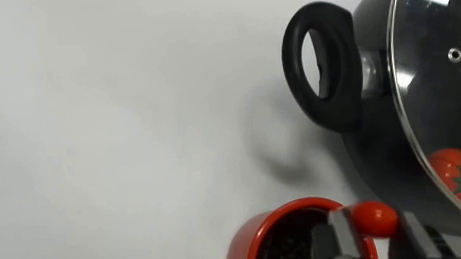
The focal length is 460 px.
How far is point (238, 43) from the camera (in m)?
0.372
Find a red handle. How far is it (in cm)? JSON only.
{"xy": [374, 219], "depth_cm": 16.2}
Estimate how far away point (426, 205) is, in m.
0.337
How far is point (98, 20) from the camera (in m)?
0.337
